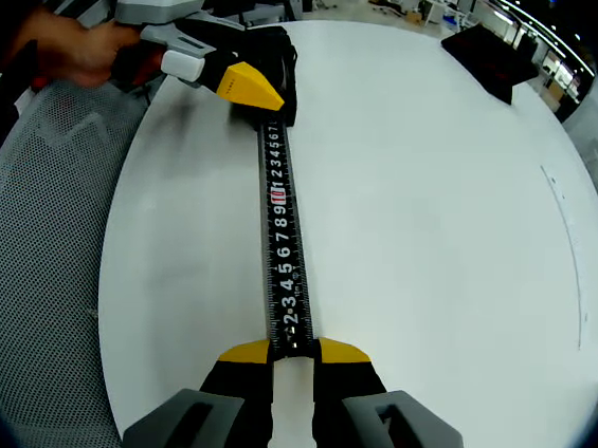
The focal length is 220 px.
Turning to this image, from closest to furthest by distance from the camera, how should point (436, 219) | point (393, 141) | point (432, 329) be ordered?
1. point (432, 329)
2. point (436, 219)
3. point (393, 141)

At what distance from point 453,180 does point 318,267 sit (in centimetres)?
14.7

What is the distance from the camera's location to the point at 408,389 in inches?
4.12

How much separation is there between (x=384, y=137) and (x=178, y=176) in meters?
0.187

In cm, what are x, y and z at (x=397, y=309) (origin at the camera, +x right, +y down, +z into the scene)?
(6.4, 5.5, 12.7)

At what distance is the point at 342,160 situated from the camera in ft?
0.565

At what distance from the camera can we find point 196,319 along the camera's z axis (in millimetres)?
128

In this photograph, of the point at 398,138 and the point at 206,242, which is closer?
the point at 206,242

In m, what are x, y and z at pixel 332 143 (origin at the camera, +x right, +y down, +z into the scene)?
(0.029, -0.069, 0.180)

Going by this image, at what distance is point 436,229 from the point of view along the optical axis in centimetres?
14.7

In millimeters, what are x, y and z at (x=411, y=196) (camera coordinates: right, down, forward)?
(88, -22, 159)

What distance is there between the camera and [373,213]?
0.154m

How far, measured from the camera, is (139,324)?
0.124 m

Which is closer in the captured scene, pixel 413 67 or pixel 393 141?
pixel 393 141

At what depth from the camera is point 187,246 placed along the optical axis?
14.8 centimetres

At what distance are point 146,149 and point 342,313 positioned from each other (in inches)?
9.65

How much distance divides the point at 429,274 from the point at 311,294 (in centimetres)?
8.4

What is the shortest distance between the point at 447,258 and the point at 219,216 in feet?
0.562

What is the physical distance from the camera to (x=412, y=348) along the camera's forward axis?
0.381ft

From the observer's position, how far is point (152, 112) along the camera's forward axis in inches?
8.79

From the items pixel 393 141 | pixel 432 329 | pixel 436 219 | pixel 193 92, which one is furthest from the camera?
pixel 193 92

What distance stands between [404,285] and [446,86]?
30.6cm
